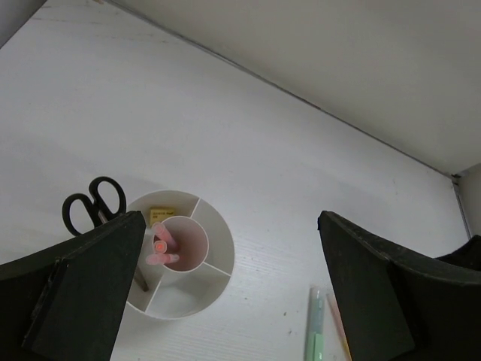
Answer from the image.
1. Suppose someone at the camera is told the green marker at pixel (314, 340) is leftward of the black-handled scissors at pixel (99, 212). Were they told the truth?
No.
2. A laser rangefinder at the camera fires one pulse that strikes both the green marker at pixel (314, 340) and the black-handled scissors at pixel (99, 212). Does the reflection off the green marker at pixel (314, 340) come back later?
Yes.
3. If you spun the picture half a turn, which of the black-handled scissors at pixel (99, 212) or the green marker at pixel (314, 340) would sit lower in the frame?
The black-handled scissors.
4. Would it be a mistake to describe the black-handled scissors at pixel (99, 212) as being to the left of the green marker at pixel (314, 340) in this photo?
No.
